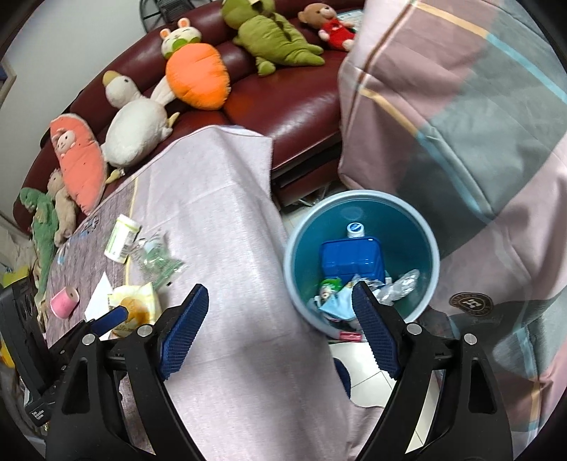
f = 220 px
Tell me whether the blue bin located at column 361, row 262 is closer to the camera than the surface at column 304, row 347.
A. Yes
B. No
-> B
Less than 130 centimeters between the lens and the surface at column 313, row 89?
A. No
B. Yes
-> B
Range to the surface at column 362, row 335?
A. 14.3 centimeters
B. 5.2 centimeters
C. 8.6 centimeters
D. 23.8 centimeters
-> D
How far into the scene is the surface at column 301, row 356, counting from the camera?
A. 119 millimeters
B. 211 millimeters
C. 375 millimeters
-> B
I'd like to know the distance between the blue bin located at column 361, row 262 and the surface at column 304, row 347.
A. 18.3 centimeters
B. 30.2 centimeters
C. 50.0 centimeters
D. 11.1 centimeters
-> A
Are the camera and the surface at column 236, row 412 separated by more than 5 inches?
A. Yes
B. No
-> A
